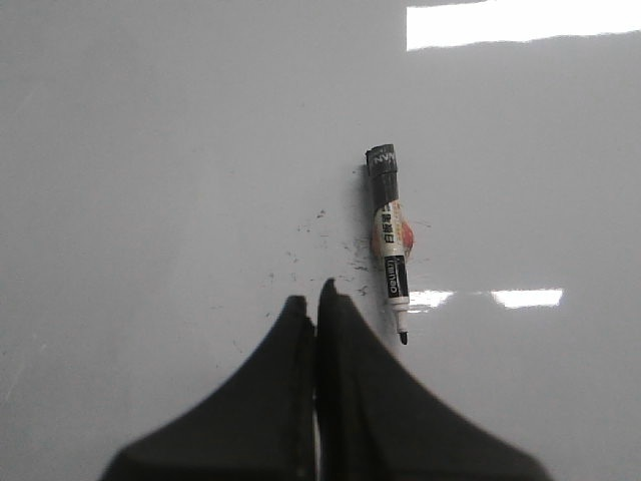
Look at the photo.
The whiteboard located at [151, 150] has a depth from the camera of 386 mm.
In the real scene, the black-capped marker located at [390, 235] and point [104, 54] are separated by 280 mm, point to point.
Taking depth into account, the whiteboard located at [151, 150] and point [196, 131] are 38 mm apart.
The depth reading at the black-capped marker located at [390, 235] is 333 mm.
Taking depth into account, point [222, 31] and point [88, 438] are 325 mm apart.
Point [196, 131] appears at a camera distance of 388 mm.
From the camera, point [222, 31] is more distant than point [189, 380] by 60 mm.
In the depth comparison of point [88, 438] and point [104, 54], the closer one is point [88, 438].
